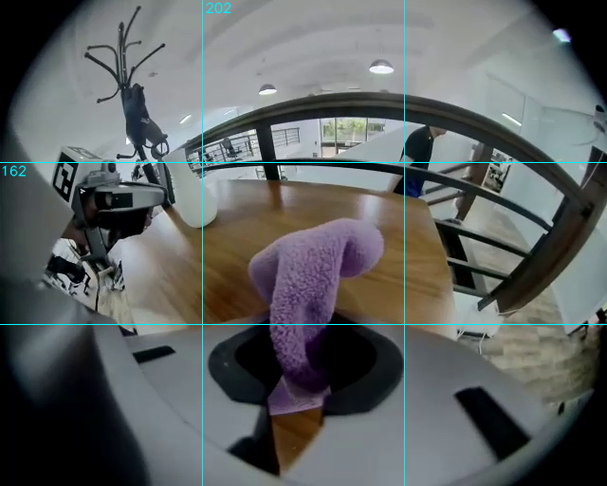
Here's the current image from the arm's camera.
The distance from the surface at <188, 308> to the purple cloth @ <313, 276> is 9 inches.
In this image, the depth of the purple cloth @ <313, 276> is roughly 3 inches.
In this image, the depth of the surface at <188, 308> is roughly 7 inches.
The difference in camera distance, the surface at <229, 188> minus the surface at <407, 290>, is 15 inches.
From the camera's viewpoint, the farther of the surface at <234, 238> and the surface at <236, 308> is the surface at <234, 238>.
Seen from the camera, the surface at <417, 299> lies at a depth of 6 inches.
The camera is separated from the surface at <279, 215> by 13 inches.
